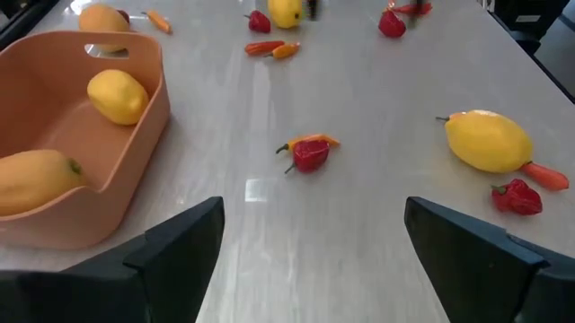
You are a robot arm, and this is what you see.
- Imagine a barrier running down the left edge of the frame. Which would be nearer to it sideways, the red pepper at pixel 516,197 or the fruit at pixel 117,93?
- The fruit.
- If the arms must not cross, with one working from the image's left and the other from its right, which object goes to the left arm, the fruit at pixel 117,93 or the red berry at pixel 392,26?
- The fruit.
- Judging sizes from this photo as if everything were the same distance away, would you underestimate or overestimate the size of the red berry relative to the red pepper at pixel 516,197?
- Underestimate.
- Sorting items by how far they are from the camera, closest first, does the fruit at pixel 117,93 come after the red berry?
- No.
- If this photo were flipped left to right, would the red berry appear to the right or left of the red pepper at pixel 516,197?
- Right.
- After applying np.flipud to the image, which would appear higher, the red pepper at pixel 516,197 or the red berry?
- The red pepper.
